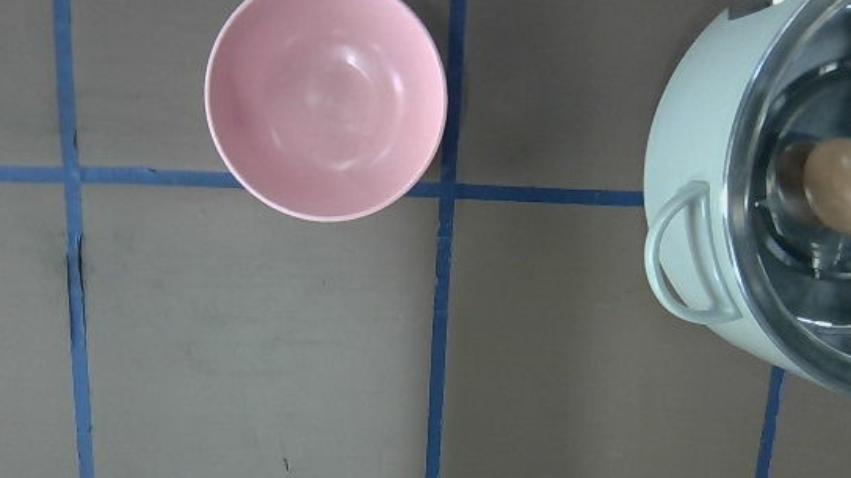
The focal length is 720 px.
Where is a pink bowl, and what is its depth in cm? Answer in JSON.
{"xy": [328, 94], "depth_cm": 44.6}
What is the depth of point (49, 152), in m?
0.455
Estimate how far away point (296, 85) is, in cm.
44.2
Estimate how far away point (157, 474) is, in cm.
50.5
